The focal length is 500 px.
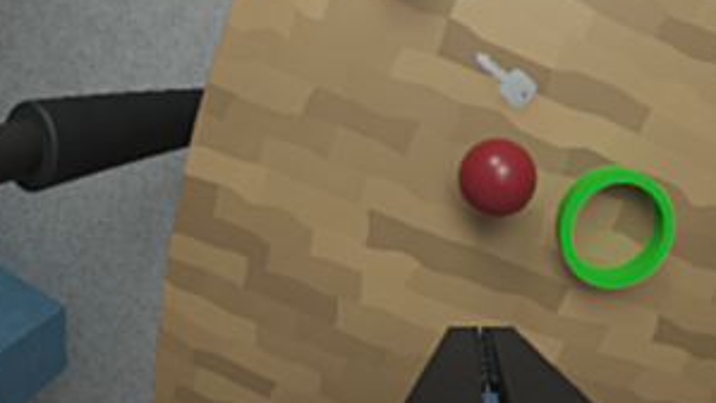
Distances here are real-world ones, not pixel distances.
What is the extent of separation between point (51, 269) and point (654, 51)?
156.6 centimetres

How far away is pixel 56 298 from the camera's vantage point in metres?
1.352

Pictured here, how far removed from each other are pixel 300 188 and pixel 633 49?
0.926 feet

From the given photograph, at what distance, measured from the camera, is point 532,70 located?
1.140 ft

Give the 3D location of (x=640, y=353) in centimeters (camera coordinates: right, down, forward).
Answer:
(24.5, 13.7, 37.9)

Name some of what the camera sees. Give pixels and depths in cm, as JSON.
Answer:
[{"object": "key", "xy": [511, 82], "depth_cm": 35.0}, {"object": "ball", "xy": [496, 178], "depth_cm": 31.5}]

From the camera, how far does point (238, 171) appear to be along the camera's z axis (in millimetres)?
409

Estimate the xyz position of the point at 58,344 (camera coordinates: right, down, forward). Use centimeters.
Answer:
(-94.4, 42.0, 133.8)

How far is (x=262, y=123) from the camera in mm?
396

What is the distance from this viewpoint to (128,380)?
1.363 meters

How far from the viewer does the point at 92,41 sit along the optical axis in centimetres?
114.7

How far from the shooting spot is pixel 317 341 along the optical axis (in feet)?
1.413

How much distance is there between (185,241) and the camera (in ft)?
1.422
